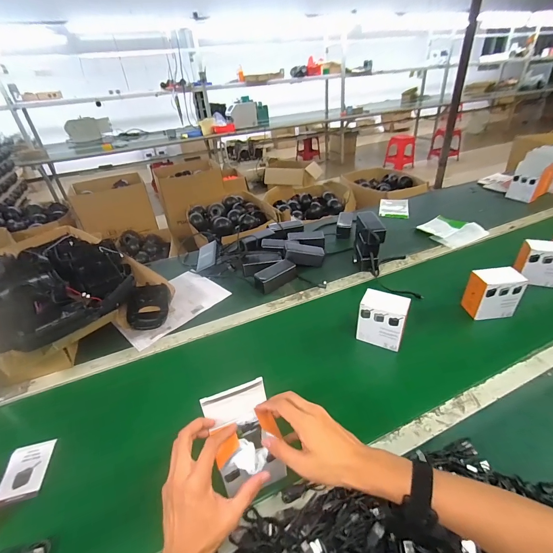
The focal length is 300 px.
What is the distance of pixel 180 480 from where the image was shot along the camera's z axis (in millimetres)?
372

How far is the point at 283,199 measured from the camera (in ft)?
7.630

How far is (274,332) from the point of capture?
0.810 meters

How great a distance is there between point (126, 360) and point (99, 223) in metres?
1.800

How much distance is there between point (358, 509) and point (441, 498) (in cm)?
14.1

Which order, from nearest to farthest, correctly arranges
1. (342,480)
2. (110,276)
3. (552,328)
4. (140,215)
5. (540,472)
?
(342,480), (540,472), (110,276), (552,328), (140,215)

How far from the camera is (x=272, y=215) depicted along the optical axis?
1.959 meters

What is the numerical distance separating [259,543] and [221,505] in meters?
0.100

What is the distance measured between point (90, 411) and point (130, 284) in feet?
0.964

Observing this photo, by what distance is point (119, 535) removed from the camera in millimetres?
558

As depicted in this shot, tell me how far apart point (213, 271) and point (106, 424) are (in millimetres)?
483

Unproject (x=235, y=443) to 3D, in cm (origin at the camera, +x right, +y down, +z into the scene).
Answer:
(-5.8, 23.7, 43.1)

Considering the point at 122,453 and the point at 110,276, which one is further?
the point at 110,276

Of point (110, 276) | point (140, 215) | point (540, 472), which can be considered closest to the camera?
point (540, 472)

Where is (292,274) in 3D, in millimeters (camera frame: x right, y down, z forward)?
(50, -6, 947)

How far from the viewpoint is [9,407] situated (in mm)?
626

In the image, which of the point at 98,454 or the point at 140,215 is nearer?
the point at 98,454

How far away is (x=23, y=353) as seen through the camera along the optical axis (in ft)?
1.835

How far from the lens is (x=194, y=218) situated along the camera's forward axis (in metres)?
1.930

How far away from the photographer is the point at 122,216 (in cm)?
220.6

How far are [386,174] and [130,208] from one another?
1.952 metres

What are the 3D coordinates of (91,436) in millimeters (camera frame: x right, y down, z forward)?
(-388, 335, 635)

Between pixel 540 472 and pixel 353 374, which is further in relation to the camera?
pixel 353 374
